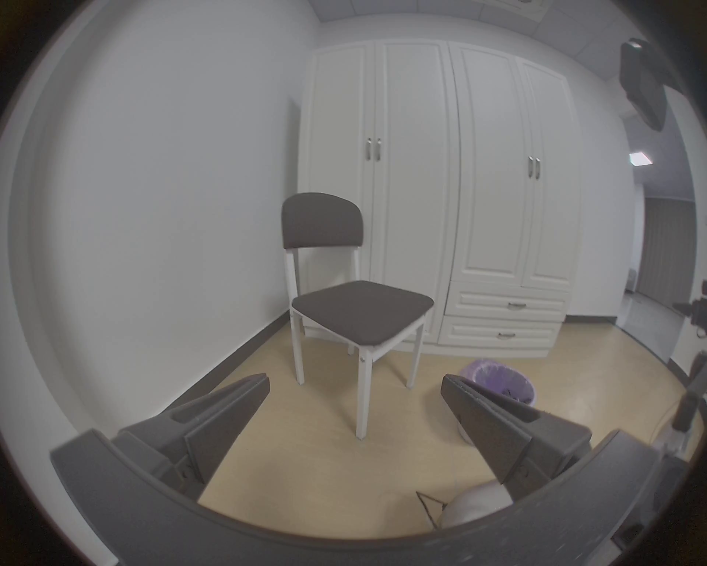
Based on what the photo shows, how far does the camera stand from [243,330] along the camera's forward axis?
2.989ft

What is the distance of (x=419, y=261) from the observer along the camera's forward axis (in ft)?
2.89

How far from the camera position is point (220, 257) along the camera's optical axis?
740 millimetres

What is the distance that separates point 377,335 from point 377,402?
47.1 centimetres

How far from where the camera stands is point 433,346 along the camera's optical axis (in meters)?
0.99

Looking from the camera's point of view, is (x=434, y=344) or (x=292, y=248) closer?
(x=292, y=248)

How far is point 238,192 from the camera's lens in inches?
30.70

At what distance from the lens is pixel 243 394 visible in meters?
0.07

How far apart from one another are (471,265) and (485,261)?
2.92 inches

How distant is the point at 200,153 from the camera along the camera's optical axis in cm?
52.9

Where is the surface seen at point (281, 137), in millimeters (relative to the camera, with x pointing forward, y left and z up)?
(992, 460, 932)

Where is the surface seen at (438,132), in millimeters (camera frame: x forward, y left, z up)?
(686, -392, 697)

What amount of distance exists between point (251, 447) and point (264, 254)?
93.6cm

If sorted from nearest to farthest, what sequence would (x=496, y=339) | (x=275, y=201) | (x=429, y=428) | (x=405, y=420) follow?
(x=429, y=428)
(x=405, y=420)
(x=496, y=339)
(x=275, y=201)

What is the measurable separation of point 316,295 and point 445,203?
2.275 feet

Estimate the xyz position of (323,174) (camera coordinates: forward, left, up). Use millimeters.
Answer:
(869, 150, 546)

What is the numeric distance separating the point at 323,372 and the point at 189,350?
608 mm

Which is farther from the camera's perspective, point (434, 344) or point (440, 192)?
point (434, 344)

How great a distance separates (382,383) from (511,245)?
90.0cm

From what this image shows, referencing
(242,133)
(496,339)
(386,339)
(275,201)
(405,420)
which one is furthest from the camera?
(275,201)

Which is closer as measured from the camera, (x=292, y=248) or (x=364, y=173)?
(x=292, y=248)

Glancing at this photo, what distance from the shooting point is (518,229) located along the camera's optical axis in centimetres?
71.7

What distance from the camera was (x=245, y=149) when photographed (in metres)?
0.75
